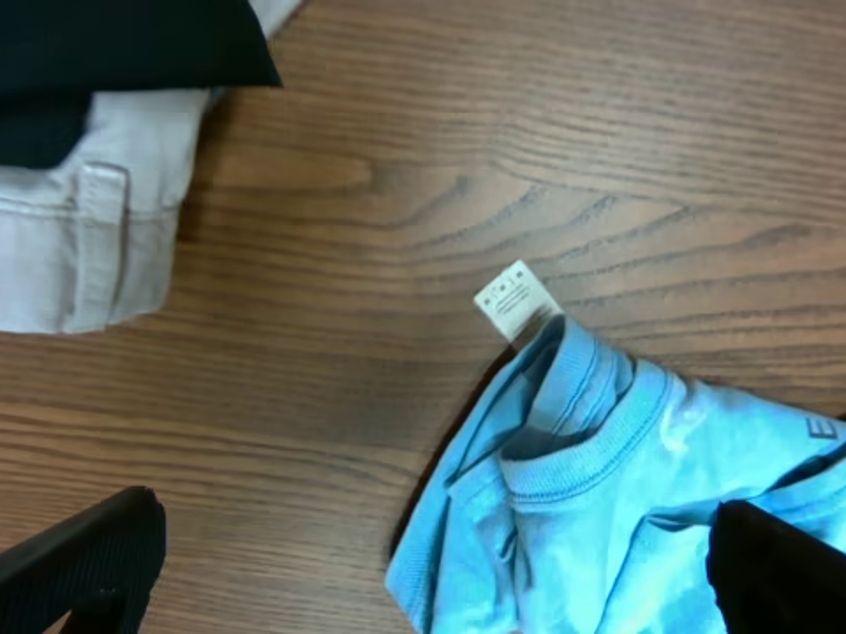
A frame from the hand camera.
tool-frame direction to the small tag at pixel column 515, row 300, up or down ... down
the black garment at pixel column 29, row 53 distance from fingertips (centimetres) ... 12.8
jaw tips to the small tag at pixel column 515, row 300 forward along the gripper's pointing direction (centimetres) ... 15.2
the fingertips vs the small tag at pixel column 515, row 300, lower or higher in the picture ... lower
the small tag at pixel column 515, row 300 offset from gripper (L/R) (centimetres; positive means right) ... 3.2
